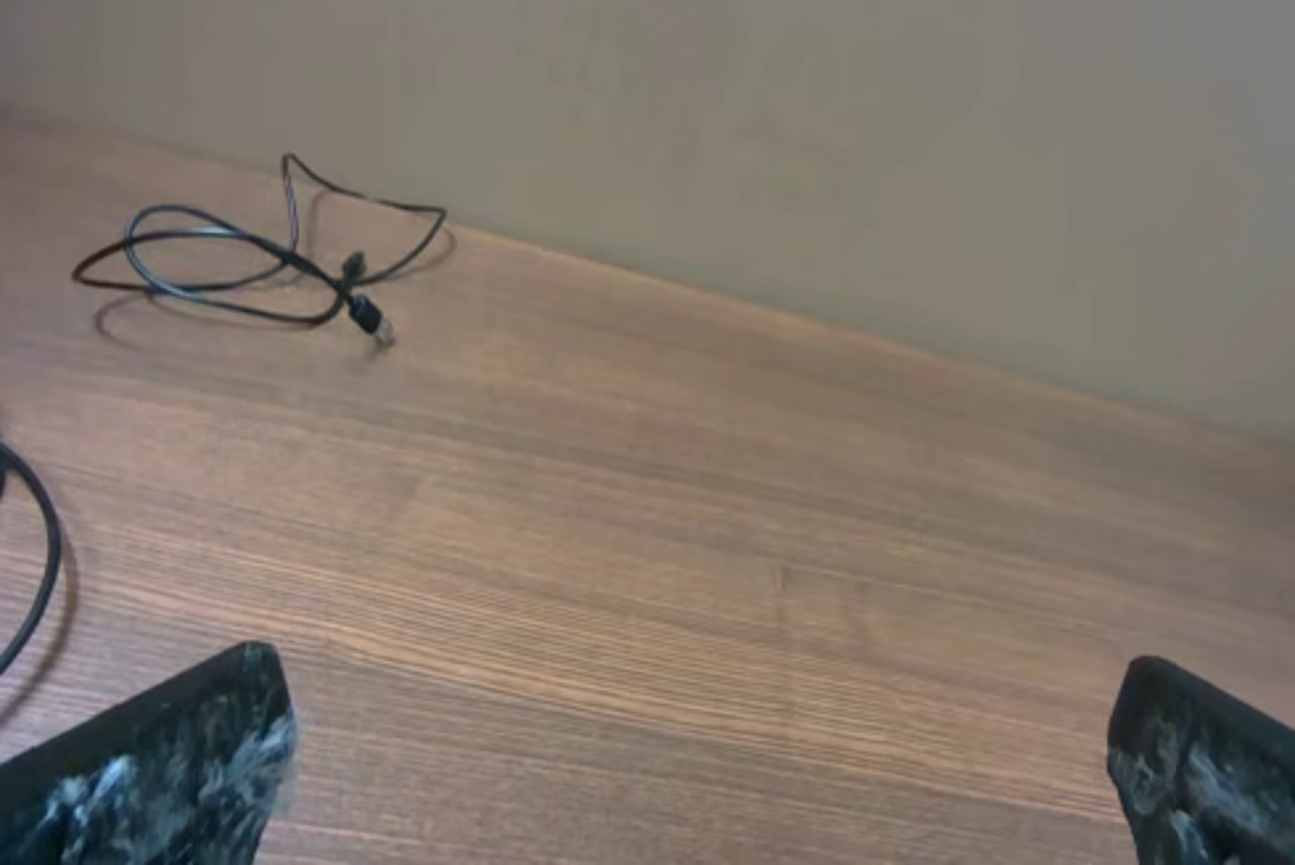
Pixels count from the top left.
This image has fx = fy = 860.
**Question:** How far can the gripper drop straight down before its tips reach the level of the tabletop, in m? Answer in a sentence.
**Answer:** I'd estimate 0.172 m.

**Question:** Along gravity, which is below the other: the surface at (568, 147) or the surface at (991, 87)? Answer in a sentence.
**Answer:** It's the surface at (568, 147).

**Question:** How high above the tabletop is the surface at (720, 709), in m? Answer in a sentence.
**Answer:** Its height is 0.000 m.

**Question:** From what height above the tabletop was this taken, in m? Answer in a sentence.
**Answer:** It's 0.246 m up.

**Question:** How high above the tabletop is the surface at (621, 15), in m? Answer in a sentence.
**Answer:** It's 0.163 m up.

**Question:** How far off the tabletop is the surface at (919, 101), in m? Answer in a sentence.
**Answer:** Its height is 0.165 m.

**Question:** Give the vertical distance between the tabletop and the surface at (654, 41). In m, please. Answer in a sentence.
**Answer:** It's 0.153 m up.

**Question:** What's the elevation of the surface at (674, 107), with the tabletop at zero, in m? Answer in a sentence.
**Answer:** Its height is 0.116 m.

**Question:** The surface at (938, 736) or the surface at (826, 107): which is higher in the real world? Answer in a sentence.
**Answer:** The surface at (826, 107) is higher.

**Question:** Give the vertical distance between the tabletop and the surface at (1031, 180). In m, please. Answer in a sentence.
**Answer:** It's 0.137 m up.

